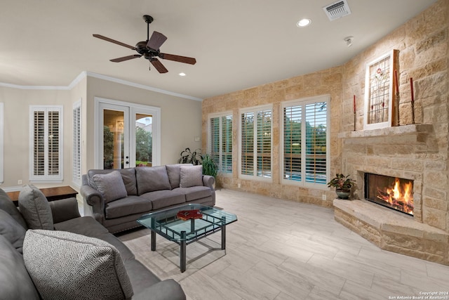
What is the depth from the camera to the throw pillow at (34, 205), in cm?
174.1
